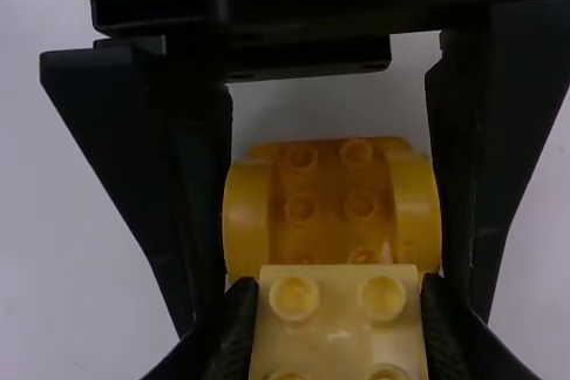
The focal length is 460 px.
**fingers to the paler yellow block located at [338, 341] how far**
1.0 cm

